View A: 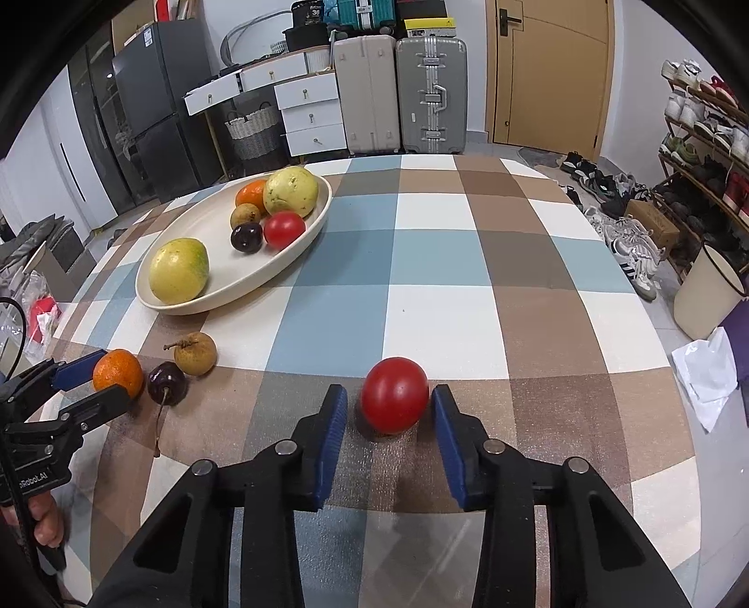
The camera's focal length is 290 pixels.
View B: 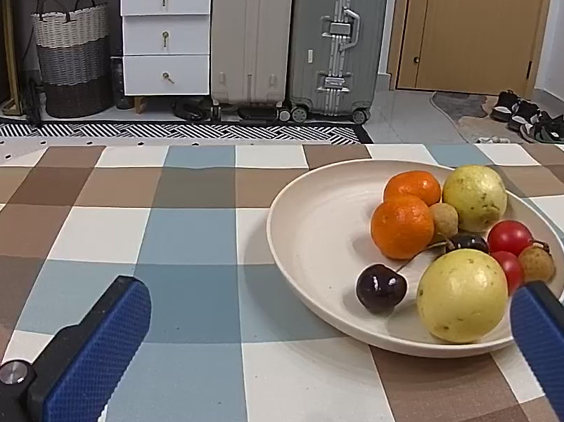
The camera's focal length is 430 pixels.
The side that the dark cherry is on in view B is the right.
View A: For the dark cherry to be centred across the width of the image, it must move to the right.
